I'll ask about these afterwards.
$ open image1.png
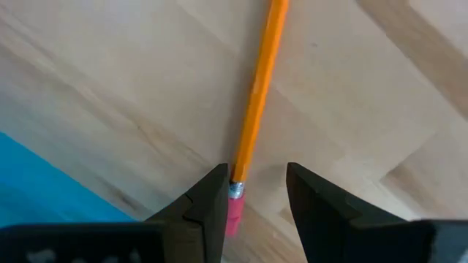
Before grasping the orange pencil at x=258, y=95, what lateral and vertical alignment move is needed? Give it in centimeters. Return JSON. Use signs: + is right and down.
{"right_cm": -0.2, "down_cm": -3.6}
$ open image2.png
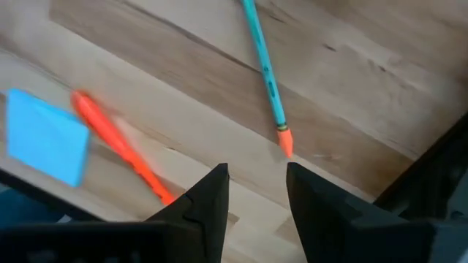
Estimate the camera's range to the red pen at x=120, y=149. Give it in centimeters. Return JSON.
{"answer_cm": 21.6}
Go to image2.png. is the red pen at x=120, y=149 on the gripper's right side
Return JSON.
{"answer": false}
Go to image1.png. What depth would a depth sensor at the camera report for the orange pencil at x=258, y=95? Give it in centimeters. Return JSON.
{"answer_cm": 9.6}
